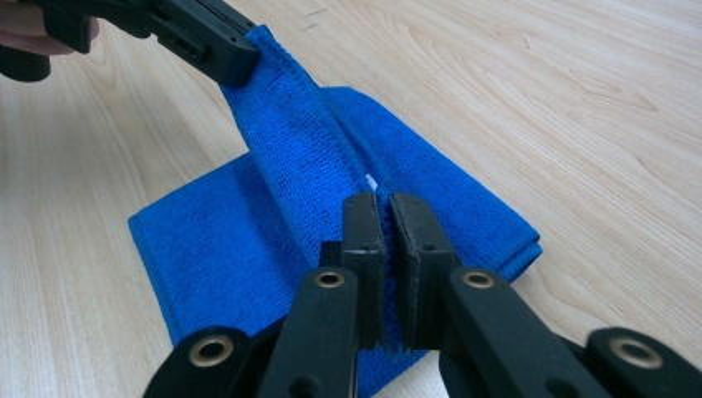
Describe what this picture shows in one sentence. Two black grippers, one of them at the upper left near a partly visible hand, are holding a folded blue cloth on a light wood-grain surface.
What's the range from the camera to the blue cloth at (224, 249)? 7.1 in.
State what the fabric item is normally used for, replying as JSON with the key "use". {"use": "wiping, cleaning or drying surfaces"}
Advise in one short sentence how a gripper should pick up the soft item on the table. Pinch a folded edge or corner firmly and lift slowly so it doesn't slip or bunch up.
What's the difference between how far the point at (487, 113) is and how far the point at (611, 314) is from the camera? 3.3 in.
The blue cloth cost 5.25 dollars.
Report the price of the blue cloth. 5.25 dollars
